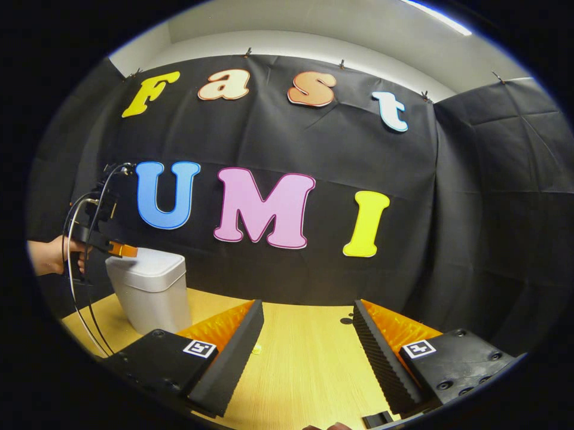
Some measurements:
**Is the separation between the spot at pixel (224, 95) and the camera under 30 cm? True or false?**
False.

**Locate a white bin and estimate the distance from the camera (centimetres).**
(147, 286), 34.4 cm

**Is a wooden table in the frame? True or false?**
True.

